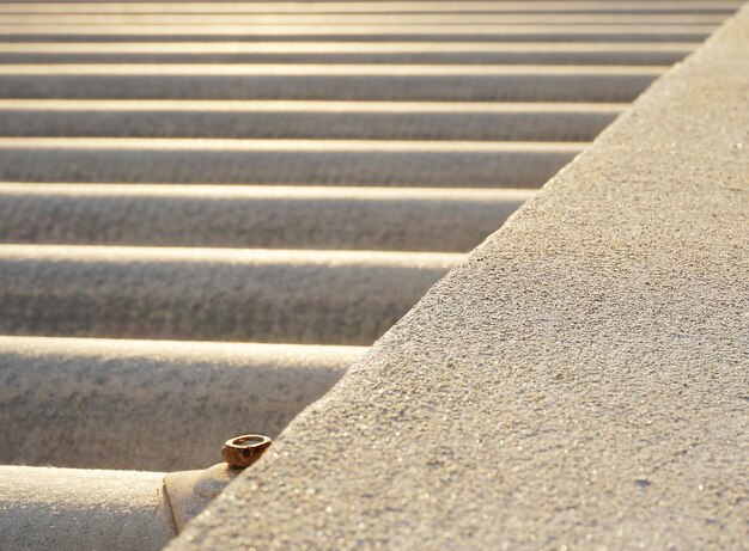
### How long is it, the metal bolt near 244,450 in cm? A rough figure will do. Tell me briefly.
A ruler laid along the metal bolt near 244,450 would read about 2 centimeters.

### Distance of the metal bolt near 244,450 from the lens in cm? A rough figure will do. Tell me briefly.
The metal bolt near 244,450 lies at roughly 78 centimeters from the camera.

